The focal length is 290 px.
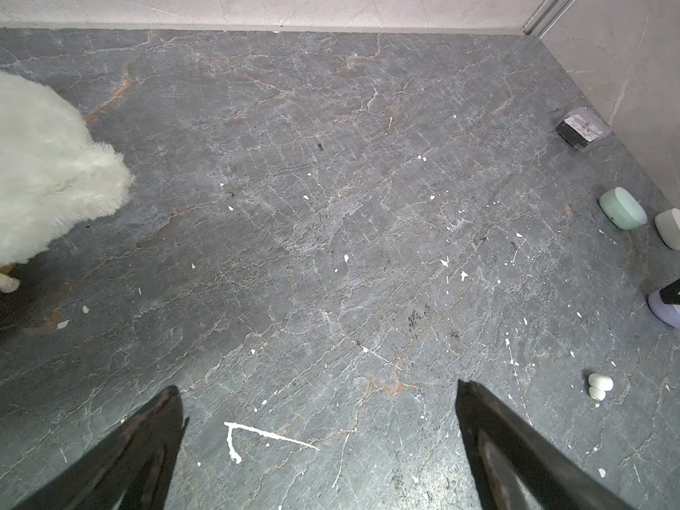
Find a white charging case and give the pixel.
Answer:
(677, 230)

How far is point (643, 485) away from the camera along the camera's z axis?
299mm

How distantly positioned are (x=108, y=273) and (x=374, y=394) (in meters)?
0.223

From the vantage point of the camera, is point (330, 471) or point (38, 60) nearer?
point (330, 471)

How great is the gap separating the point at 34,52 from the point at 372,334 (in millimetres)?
390

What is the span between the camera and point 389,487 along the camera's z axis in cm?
22.1

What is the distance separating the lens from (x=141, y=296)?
0.206 meters

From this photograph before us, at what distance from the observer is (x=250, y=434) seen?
202 millimetres

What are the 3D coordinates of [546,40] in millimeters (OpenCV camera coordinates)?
(458, -447, 640)

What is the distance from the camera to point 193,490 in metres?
0.182

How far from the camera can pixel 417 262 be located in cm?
30.0

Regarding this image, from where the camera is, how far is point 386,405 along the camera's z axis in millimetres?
241

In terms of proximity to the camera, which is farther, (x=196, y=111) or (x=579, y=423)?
(x=579, y=423)

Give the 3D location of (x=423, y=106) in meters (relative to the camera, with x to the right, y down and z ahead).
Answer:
(0.114, -0.192, 0.393)

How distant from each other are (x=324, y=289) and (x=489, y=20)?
0.634 m

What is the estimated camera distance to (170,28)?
0.306 metres

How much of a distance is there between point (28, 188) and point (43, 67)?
185mm

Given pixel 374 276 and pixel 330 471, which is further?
pixel 374 276
